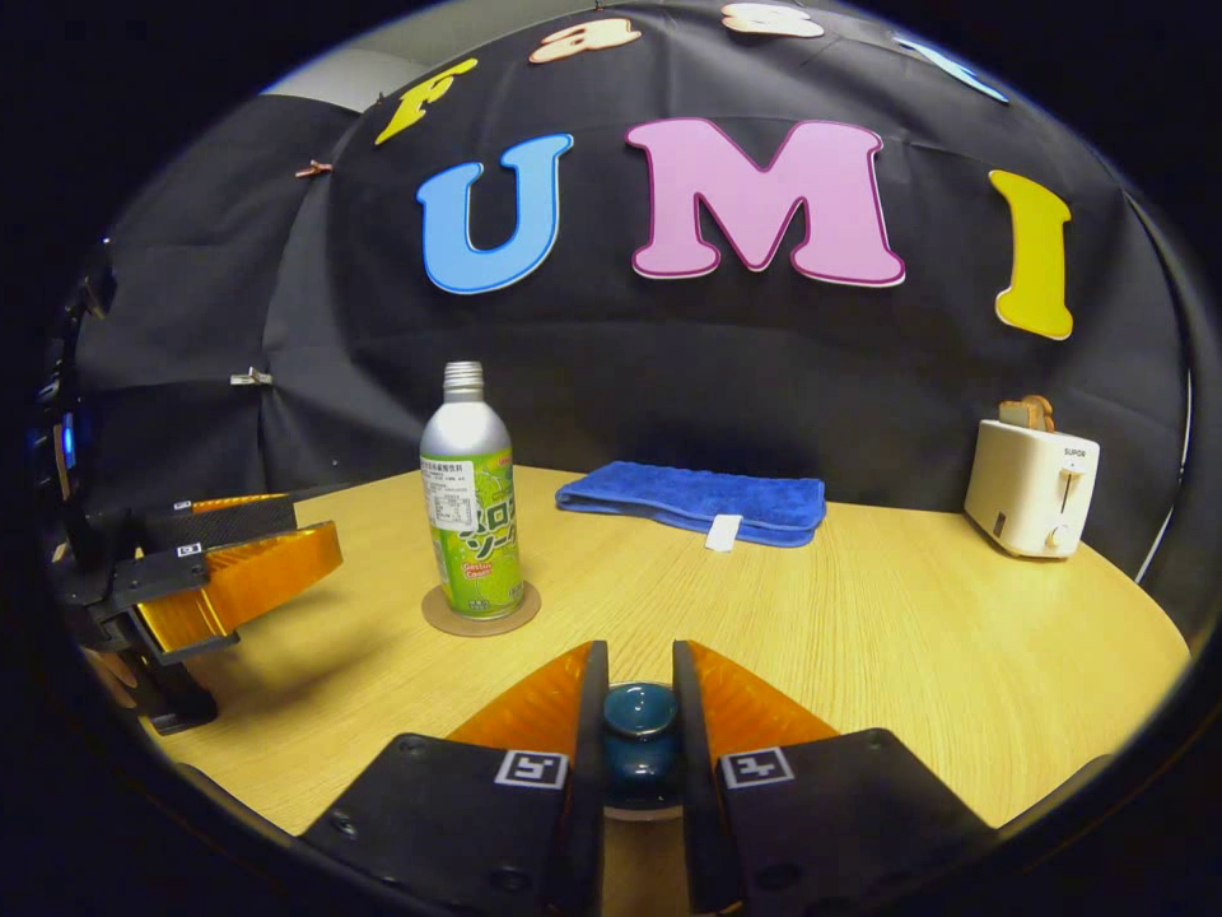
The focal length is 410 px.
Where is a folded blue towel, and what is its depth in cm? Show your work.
Pixel: (699, 501)
Edge pixels: (556, 495), (823, 520)
Apparent size = √((823 − 556)² + (520 − 495)²) = 268 px
Actual size ≈ 38.3 cm
Depth = focal length × actual size / apparent size = 410 × 38.3 / 268 = 58.6 cm
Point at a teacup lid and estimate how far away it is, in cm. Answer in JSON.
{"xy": [639, 713], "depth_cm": 9.3}
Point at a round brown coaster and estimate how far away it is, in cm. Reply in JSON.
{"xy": [483, 627], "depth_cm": 26.8}
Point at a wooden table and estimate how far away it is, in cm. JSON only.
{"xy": [903, 637], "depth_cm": 24.9}
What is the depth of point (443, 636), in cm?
25.1
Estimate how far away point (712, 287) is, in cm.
53.7
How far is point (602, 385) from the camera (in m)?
0.66
